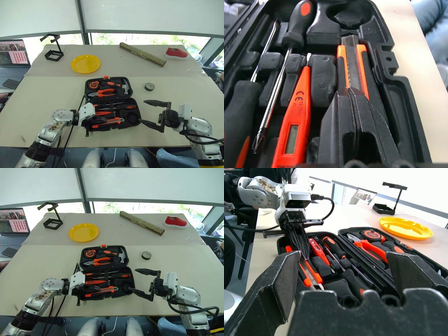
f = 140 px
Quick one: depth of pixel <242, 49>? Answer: The distance between the lens and pixel <242, 49> is 0.129 metres.
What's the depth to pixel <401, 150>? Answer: The z-distance from the camera to pixel <401, 150> is 0.084 metres.
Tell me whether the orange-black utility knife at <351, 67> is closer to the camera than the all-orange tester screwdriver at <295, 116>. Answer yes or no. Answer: no
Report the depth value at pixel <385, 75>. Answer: The distance between the lens and pixel <385, 75> is 0.113 metres.
